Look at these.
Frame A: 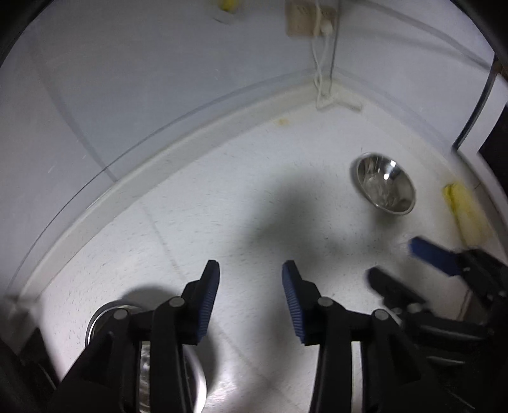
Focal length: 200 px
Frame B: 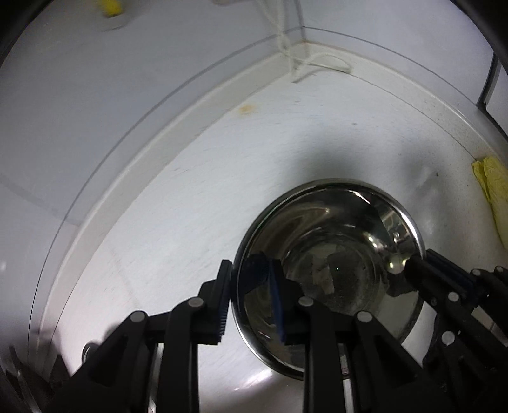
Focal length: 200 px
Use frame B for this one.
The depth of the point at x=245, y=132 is 0.303 m.
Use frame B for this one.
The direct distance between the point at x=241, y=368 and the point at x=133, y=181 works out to 0.335 m.
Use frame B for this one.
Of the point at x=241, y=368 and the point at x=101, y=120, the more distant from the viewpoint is the point at x=101, y=120.
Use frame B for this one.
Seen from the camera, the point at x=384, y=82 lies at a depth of 0.266 m.
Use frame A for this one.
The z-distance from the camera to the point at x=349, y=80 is 0.399 m.
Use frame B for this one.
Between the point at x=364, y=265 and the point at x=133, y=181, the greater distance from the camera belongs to the point at x=133, y=181.
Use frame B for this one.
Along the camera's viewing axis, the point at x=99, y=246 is 0.293 m out.
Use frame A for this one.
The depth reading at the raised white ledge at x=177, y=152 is 0.314 m.
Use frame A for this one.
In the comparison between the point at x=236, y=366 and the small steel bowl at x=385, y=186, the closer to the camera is the point at x=236, y=366.
